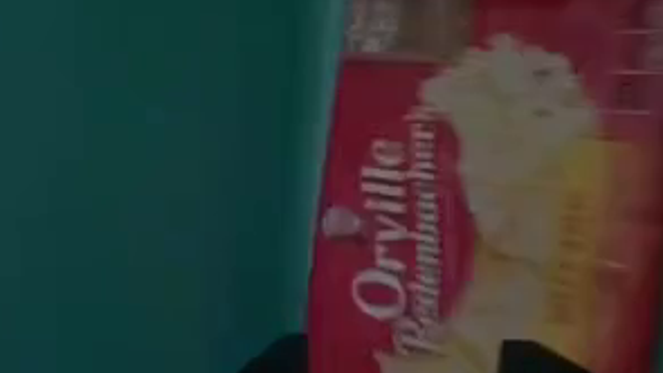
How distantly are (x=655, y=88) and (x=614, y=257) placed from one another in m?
0.044

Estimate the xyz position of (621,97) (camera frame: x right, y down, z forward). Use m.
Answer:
(0.075, -0.023, 0.188)

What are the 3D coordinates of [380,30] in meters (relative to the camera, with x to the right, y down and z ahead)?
(0.016, -0.050, 0.239)

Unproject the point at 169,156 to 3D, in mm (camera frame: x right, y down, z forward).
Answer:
(-48, -9, 220)

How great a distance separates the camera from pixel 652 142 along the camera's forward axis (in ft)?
0.596

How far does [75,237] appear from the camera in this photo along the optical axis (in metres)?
0.198

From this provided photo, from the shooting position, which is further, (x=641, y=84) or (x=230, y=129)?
(x=230, y=129)

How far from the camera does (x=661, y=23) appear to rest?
18.4cm

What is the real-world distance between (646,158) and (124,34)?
5.72 inches

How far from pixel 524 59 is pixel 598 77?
2.2 cm

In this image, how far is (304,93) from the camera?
0.259 meters

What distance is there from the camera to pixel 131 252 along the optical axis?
20.9cm

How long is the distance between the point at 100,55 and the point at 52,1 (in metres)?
0.018

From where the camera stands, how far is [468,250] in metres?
0.210

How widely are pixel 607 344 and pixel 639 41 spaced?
0.257ft

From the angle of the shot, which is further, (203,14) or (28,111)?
(203,14)

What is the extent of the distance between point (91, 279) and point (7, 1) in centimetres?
7.5

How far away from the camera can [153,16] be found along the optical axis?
8.59 inches

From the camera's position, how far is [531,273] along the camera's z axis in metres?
0.197

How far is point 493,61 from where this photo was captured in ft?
0.698
